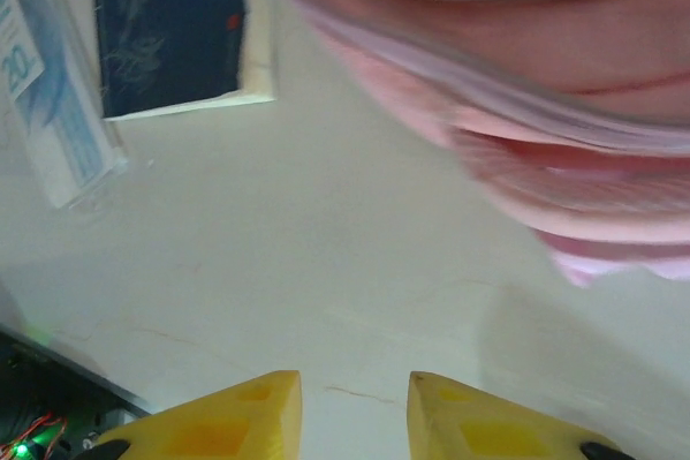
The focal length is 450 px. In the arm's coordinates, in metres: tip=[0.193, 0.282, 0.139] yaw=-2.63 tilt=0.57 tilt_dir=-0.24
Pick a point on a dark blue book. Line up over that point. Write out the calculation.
Dark blue book: at (172, 30)
Going straight down, the gripper lands at: (469, 284)
Error right in the picture ≈ -0.162 m
Error up in the picture ≈ 0.131 m
Picture right, in the arm's axes = (cos(yaw), sin(yaw)) = (cos(-2.63), sin(-2.63)) = (-0.872, -0.490)
Picture up, in the arm's axes = (-sin(yaw), cos(yaw)) = (0.490, -0.872)
Move = error right · picture right + error up · picture up = -0.162 · (-0.872, -0.490) + 0.131 · (0.490, -0.872) = (0.205, -0.035) m
New position = tip + move = (0.193, 0.282) + (0.205, -0.035) = (0.398, 0.247) m
Distance to move = √(0.205² + (-0.035)²) = 0.208 m
Already lined up (within 0.02 m)? 0.208 ≥ 0.02, so no
